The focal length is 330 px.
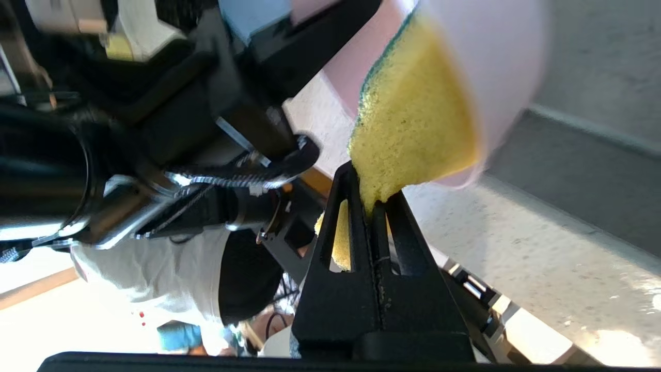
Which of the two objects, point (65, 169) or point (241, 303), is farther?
point (241, 303)

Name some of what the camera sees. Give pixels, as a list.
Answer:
- bowl (496, 61)
- sponge (413, 114)

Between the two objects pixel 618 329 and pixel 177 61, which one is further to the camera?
pixel 618 329

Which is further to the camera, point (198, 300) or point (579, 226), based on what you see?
point (198, 300)

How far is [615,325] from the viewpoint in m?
0.25

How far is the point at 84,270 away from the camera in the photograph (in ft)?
3.60

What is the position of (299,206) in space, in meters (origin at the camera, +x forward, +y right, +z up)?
(0.574, -0.056, -0.033)

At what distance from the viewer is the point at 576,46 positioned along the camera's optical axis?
389mm

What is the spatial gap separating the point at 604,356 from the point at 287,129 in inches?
12.07

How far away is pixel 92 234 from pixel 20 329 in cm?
373.8

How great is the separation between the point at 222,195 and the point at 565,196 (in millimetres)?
436

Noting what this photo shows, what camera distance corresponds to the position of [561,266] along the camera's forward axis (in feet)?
0.89

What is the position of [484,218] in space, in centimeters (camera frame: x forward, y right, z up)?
(31.0, 14.1, -2.8)

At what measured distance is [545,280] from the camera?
11.20 inches

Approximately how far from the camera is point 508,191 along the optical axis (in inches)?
11.20

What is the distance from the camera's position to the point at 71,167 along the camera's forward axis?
0.15 metres

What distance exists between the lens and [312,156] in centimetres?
18.4

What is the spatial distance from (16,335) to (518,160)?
3887 mm
